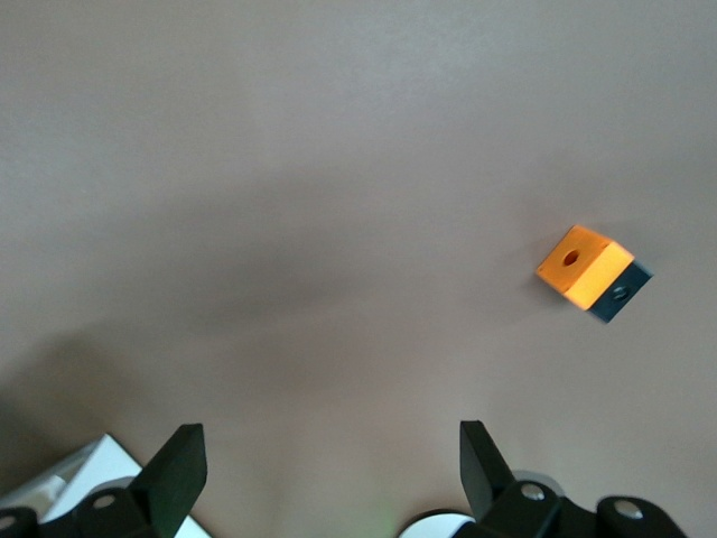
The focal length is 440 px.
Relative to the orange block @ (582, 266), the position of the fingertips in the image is lower.
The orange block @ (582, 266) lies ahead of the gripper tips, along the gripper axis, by 293 millimeters.
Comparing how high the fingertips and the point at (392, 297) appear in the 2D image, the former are lower.
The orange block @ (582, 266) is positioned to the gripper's right.
